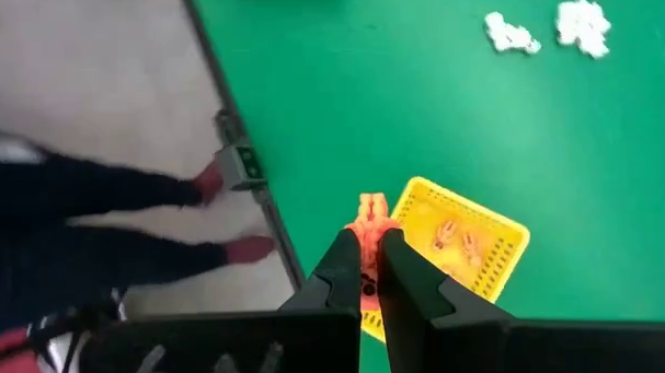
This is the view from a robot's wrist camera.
Operator: How far away from the viewer does the point at (281, 151) sit?
(a) 215 millimetres
(b) 414 millimetres
Robot: (b) 414 millimetres
Operator: How far away from the viewer does the yellow bin seen at (458, 244) sit?
(a) 89 millimetres
(b) 177 millimetres
(c) 353 millimetres
Robot: (c) 353 millimetres
Operator: How far away from the viewer does the point at (426, 310) sit?
(a) 133 millimetres
(b) 93 millimetres
(c) 65 millimetres
Robot: (c) 65 millimetres
